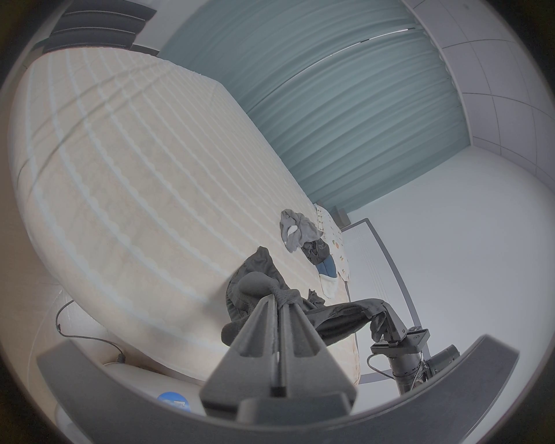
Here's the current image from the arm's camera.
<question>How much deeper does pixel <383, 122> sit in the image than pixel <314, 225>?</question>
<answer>0.506 m</answer>
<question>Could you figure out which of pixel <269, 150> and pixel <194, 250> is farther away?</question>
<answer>pixel <269, 150></answer>
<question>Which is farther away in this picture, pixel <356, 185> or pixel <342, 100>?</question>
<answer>pixel <356, 185></answer>
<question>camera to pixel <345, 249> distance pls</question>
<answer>1.435 m</answer>
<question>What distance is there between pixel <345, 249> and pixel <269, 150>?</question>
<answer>1.179 m</answer>
